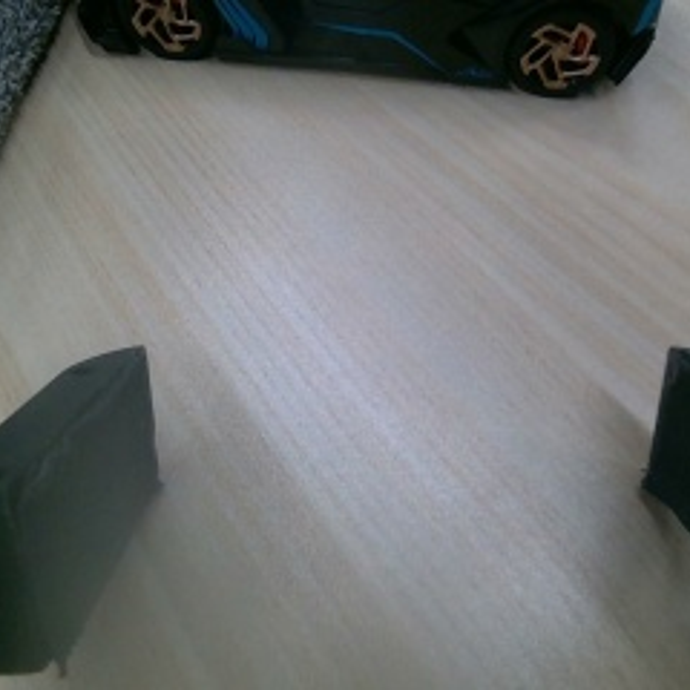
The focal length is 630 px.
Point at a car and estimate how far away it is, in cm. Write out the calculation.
Position in the image: (541, 47)
Edges: (104, 48), (648, 48)
Apparent size = 648 − 104 = 544 px
Physical size ≈ 12.8 cm
Depth = focal length × physical size ÷ apparent size = 630 × 12.8 ÷ 544 = 14.8 cm
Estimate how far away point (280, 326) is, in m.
0.12
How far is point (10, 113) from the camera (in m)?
0.14
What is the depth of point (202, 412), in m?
0.11
